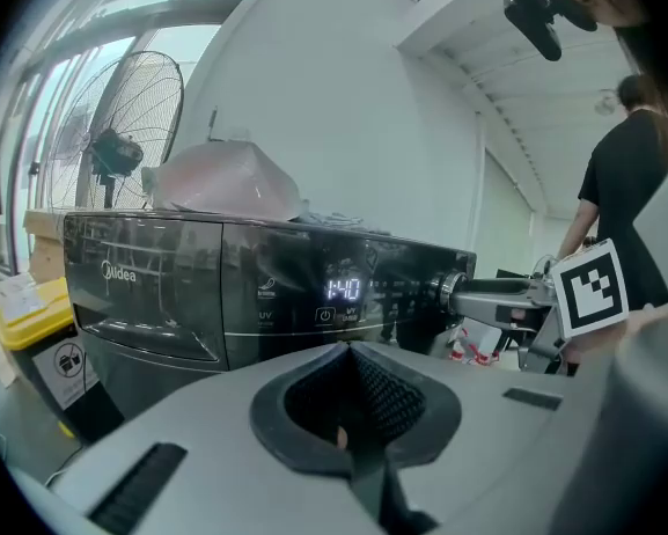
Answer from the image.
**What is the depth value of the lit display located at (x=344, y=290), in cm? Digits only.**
16.0

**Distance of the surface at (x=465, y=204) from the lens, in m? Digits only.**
1.341

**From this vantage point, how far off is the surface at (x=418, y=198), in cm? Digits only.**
109.7

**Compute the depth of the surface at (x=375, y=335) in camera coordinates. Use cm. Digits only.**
18.4

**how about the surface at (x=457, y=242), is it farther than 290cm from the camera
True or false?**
False.

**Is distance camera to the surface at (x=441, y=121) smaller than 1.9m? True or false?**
True.

